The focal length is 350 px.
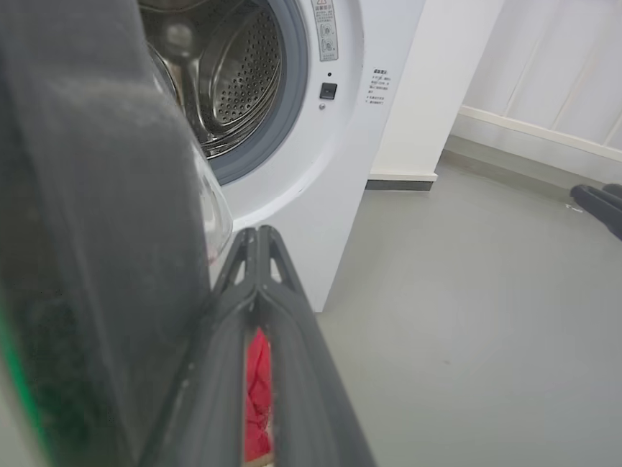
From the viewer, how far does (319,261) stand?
2.203 feet

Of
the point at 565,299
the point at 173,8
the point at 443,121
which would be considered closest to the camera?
the point at 173,8

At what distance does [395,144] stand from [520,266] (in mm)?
544

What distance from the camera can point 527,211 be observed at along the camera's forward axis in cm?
146.3

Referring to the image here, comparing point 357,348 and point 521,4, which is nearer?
point 357,348

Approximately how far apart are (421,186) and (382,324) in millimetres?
762

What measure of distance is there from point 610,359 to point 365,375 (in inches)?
23.98

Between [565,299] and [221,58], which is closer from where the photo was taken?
[221,58]

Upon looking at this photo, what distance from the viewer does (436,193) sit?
56.19 inches

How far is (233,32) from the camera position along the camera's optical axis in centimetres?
74.8

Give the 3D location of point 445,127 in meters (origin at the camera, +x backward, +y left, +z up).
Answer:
(-1.290, -0.470, 0.378)

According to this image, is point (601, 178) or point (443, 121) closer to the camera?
point (443, 121)

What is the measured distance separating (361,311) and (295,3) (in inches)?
25.16

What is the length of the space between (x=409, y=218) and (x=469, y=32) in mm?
605

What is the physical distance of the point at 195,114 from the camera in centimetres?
81.1

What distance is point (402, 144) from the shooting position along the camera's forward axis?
1280 millimetres

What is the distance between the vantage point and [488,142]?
1892mm

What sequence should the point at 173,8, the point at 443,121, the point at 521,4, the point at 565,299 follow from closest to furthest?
the point at 173,8
the point at 565,299
the point at 443,121
the point at 521,4

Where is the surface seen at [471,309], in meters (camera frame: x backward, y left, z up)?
(-0.925, -0.389, -0.187)

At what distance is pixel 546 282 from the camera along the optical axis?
108.7 cm

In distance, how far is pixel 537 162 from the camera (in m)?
1.843

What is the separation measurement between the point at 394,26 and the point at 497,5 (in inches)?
34.63

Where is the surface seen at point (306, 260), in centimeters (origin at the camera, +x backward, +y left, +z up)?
(-65.5, 1.1, -5.0)
